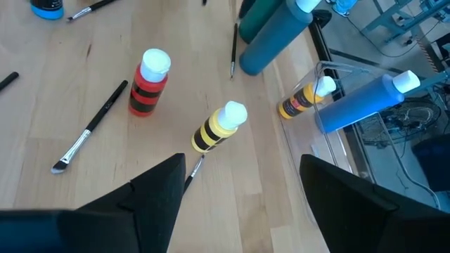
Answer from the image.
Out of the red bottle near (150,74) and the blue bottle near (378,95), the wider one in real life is the blue bottle.
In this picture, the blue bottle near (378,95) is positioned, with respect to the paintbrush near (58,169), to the right.
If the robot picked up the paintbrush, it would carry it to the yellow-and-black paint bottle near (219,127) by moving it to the right in the frame.
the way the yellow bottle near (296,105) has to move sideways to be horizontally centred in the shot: left.
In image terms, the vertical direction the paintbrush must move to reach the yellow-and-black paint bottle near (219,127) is up.
